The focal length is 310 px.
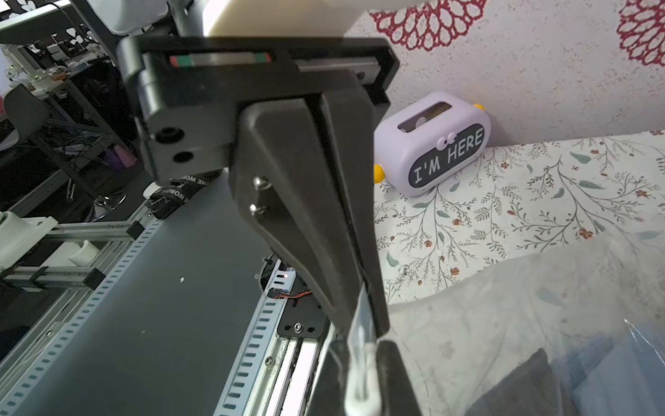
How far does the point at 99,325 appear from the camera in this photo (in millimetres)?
583

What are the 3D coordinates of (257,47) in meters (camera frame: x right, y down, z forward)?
(-0.024, -0.050, 0.101)

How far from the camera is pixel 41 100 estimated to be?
2362 millimetres

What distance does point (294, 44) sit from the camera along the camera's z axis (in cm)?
10.6

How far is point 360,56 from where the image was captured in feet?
0.40

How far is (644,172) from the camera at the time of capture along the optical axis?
409mm

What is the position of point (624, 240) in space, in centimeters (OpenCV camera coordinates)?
(37.1, 3.9, 36.2)

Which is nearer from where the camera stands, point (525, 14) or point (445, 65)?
point (525, 14)

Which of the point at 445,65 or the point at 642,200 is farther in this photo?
the point at 445,65

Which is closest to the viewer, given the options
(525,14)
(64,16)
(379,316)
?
(379,316)

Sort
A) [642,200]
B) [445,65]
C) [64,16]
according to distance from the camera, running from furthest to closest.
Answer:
[64,16] > [445,65] > [642,200]

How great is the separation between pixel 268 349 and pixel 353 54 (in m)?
0.41

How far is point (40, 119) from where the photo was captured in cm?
232.0

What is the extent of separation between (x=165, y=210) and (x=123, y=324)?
9.85 inches

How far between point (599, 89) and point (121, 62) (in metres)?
0.67

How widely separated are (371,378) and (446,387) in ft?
1.03

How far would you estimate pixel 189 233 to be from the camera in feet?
2.22

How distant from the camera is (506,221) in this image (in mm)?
439

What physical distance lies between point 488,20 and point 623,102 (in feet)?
0.92

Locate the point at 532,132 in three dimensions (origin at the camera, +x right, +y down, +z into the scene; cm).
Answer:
(39.5, -14.0, 56.5)

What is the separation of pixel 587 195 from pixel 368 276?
47.9 cm

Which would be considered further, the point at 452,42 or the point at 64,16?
the point at 64,16

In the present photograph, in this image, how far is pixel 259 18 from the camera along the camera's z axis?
95 millimetres
